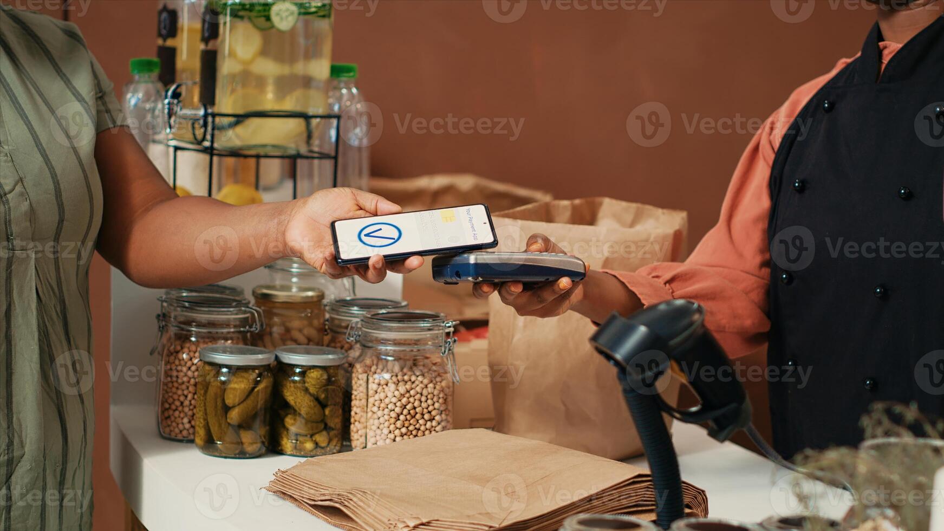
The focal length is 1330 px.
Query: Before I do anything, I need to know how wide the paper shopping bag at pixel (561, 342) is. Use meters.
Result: ~0.28 m
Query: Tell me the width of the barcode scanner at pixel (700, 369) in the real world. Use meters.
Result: ~0.08 m
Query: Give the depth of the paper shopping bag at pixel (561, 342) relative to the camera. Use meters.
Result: ~1.49 m
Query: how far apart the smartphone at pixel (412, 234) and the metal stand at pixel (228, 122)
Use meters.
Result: ~0.51 m
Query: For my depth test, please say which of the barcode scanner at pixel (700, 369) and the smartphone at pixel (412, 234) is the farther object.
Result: the smartphone
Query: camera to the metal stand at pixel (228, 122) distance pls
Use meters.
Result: ~1.69 m
